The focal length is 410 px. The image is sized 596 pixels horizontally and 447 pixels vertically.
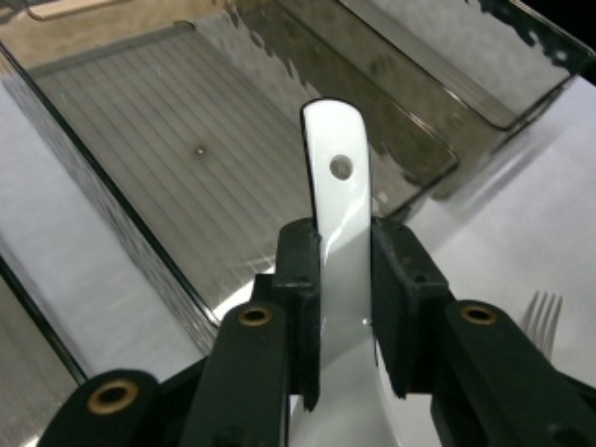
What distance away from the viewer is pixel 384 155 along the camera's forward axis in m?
0.247

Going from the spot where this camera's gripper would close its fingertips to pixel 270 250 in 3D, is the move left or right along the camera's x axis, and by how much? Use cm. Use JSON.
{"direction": "left", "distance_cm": 2.9}

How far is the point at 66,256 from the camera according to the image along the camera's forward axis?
0.224m

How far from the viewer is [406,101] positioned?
26.2 cm

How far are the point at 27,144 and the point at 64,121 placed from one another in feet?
0.344

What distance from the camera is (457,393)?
64 mm

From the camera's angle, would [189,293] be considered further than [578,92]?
No

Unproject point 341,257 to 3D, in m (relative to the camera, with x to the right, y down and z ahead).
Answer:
(0.009, 0.007, 0.087)

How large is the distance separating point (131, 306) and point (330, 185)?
0.169 meters

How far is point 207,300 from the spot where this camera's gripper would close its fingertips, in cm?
13.1

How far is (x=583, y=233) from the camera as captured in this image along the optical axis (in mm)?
303

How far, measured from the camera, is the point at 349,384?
0.282ft

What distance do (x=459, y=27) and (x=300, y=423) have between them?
38.7 centimetres

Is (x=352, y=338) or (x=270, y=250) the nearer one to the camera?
(x=352, y=338)

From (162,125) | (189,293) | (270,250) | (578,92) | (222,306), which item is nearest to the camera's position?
(189,293)

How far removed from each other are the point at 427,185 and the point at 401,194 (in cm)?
5.9

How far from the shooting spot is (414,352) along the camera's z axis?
2.84 inches

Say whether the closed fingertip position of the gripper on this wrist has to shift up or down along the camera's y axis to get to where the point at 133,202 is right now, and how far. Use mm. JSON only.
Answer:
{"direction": "up", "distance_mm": 20}

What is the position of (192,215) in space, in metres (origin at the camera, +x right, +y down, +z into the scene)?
(-0.064, -0.005, 0.249)

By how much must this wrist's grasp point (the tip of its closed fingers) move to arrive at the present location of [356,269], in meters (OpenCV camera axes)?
(0.000, 0.002, -0.026)

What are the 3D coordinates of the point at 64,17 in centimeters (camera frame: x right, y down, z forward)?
(-16.2, -14.3, 28.2)

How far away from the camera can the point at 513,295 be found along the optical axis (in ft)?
0.861

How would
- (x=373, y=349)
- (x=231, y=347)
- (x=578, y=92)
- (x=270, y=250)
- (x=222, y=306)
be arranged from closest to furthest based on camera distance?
1. (x=231, y=347)
2. (x=373, y=349)
3. (x=222, y=306)
4. (x=270, y=250)
5. (x=578, y=92)

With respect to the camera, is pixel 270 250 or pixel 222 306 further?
pixel 270 250

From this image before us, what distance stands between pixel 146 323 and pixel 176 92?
17.4cm

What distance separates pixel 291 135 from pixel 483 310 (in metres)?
0.246

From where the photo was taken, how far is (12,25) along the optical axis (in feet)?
0.863
